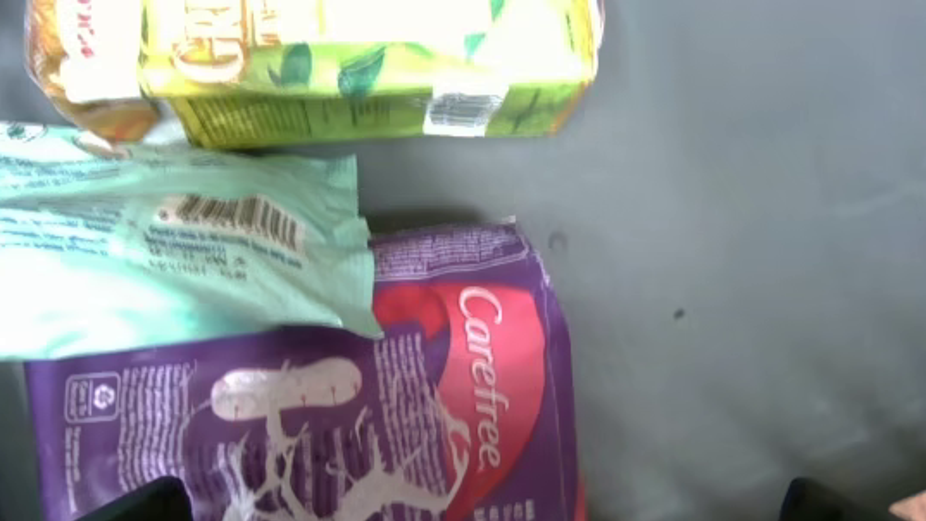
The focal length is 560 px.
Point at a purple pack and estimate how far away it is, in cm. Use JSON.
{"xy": [373, 456], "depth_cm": 11.5}
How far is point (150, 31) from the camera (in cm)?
12.5
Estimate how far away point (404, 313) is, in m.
0.122
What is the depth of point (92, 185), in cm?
11.8
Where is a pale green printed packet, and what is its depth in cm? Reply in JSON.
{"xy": [107, 249], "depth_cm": 10.2}
